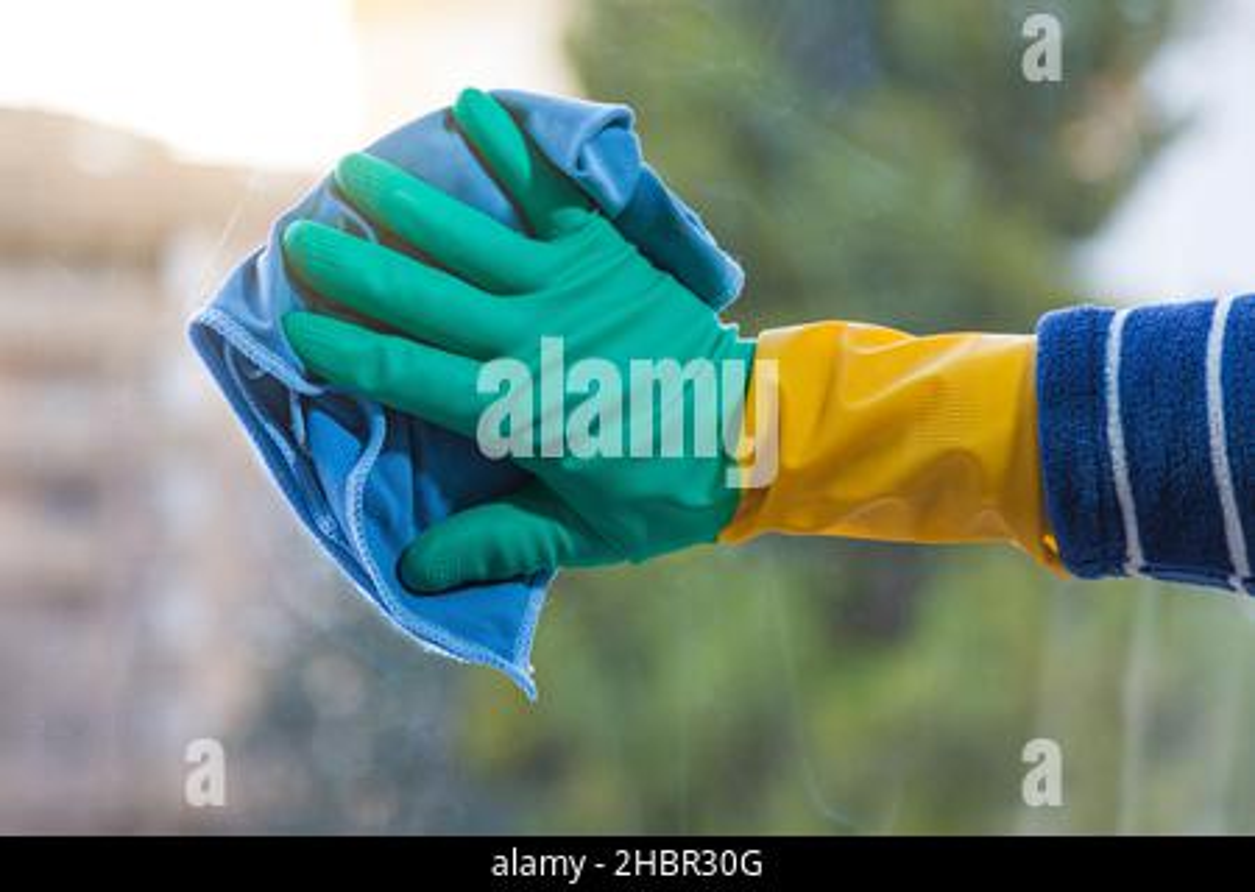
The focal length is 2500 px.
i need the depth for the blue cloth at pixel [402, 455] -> 39.4 inches
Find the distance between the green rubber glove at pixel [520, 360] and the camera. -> 38.0 inches
